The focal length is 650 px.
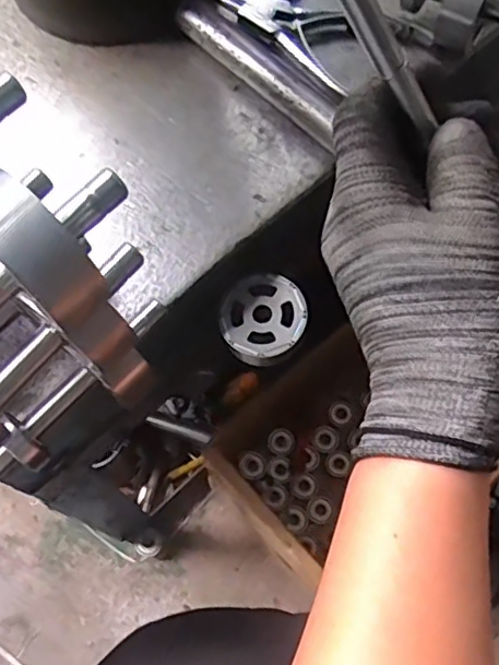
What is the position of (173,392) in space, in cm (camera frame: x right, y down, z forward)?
(-8.7, 6.8, 72.8)

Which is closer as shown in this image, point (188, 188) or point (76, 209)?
point (76, 209)

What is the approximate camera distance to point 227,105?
0.401 m

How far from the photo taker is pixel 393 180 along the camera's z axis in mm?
261

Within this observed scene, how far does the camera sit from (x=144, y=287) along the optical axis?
350 millimetres

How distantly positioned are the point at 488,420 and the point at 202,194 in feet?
0.679

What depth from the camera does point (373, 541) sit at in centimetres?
23.9

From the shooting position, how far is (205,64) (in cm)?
41.2

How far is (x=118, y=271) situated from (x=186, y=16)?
0.219m

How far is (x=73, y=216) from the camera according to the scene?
0.689ft

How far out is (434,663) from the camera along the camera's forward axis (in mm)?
218

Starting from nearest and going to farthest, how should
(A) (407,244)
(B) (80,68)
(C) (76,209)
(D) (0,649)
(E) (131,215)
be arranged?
(C) (76,209)
(A) (407,244)
(E) (131,215)
(B) (80,68)
(D) (0,649)

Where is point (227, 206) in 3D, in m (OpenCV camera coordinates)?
(-0.013, -0.070, 0.372)

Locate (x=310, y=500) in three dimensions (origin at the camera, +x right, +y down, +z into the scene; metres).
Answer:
(0.069, 0.189, 0.717)

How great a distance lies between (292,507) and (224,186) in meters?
0.438

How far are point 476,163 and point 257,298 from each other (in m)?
0.163

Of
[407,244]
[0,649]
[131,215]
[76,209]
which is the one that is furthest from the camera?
[0,649]

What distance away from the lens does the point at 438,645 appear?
0.725 feet

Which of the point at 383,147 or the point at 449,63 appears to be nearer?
the point at 383,147

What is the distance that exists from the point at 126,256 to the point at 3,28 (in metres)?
0.246

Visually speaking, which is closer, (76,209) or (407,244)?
(76,209)

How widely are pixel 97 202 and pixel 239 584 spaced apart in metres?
0.597

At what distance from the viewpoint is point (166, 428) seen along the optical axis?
0.720m
